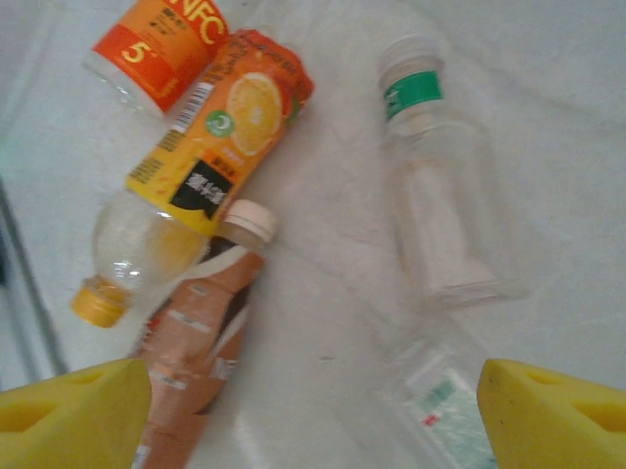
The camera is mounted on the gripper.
Quick one: how much further out is the red-and-orange-labelled bottle located at (161, 44) than the spot at pixel (191, 374)? (in cm) No need to be exact.
4 centimetres
In terms of distance from the camera, does the spot at pixel (109, 371) exceed the spot at pixel (350, 402)? True or false?
false
Is the spot at pixel (48, 389) more in the foreground than the spot at pixel (346, 423)? True or false?
true
The spot at pixel (413, 328) is how far from the camera? (in cm) No need to be exact.
24 centimetres
Distance of the spot at pixel (224, 279) from the lens? (in cm) No need to be exact.
22 centimetres
Using depth, how far is the red-and-orange-labelled bottle located at (161, 44) from the spot at pixel (350, 402)? (in cm) No need to be exact.
25 centimetres
